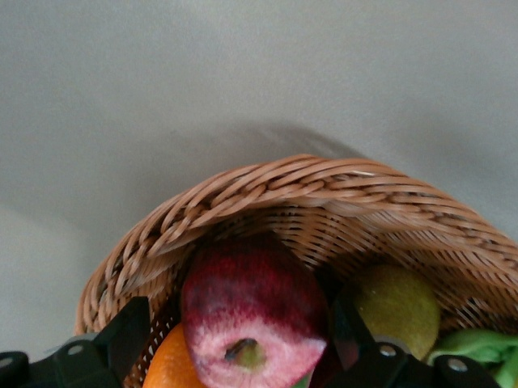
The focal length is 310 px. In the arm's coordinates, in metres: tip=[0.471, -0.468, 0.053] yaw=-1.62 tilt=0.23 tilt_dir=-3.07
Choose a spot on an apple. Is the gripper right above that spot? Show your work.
Apple: pixel (256, 313)
Going straight down, the gripper lands at: (241, 315)
Gap right in the image ≈ 0.008 m
Gap up in the image ≈ 0.023 m
Image right, in the arm's axes = (cos(yaw), sin(yaw)) = (cos(-1.62), sin(-1.62)) = (-0.049, -0.999)
Image up, in the arm's axes = (-sin(yaw), cos(yaw)) = (0.999, -0.049)
Move = gap right × image right + gap up × image up = 0.008 × (-0.049, -0.999) + 0.023 × (0.999, -0.049) = (0.023, -0.009) m
Goal = tip + move = (0.471, -0.468) + (0.023, -0.009) = (0.494, -0.477) m
Length of the move = √(0.023² + (-0.009)²) = 0.025 m
Lined up (within 0.02 m)? 0.025 ≥ 0.02, so no
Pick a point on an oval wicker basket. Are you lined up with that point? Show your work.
Oval wicker basket: pixel (348, 214)
Going straight down, the gripper lands at: (241, 315)
Gap right in the image ≈ 0.064 m
Gap up in the image ≈ 0.041 m
Image right, in the arm's axes = (cos(yaw), sin(yaw)) = (cos(-1.62), sin(-1.62)) = (-0.049, -0.999)
Image up, in the arm's axes = (-sin(yaw), cos(yaw)) = (0.999, -0.049)
Move = gap right × image right + gap up × image up = 0.064 × (-0.049, -0.999) + 0.041 × (0.999, -0.049) = (0.038, -0.066) m
Goal = tip + move = (0.471, -0.468) + (0.038, -0.066) = (0.509, -0.534) m
Length of the move = √(0.038² + (-0.066)²) = 0.076 m
Lined up (within 0.02 m)? 0.076 ≥ 0.02, so no
